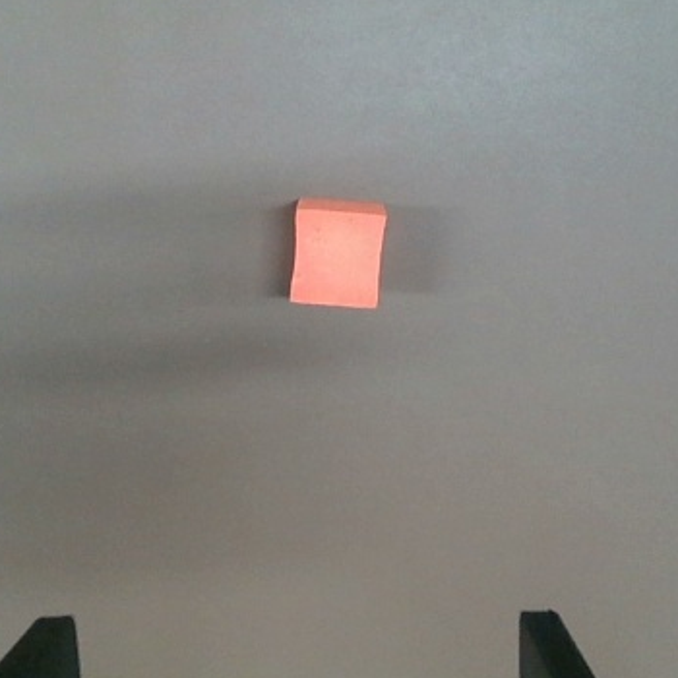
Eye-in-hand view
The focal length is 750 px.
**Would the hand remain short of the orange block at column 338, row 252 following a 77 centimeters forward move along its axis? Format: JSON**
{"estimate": false}

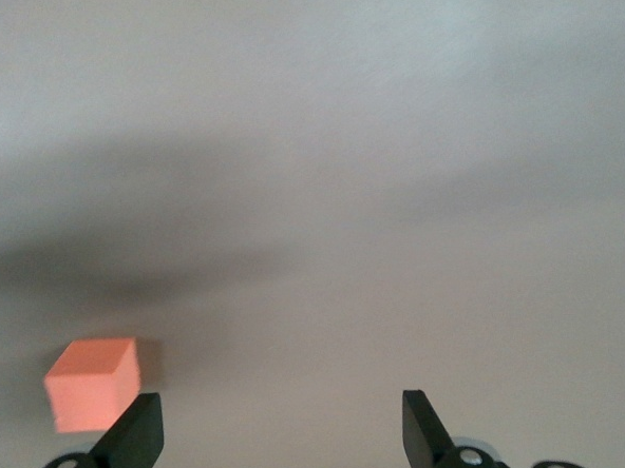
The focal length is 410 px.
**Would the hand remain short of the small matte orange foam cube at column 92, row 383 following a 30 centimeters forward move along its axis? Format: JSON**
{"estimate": false}

